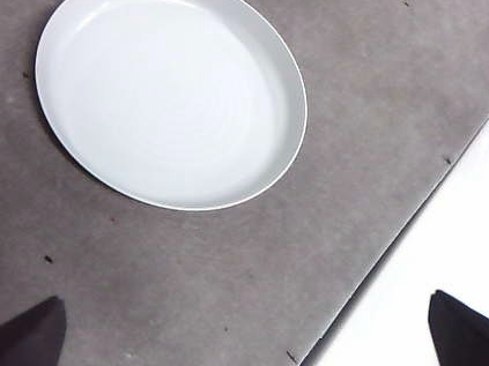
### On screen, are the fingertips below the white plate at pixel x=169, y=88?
Yes.

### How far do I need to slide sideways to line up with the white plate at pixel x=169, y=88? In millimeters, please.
That's 57 millimeters left.

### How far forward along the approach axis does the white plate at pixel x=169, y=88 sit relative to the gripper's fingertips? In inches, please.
Close to 10.4 inches.

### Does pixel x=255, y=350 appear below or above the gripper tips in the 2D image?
In the 2D image, pixel x=255, y=350 is below the gripper tips.

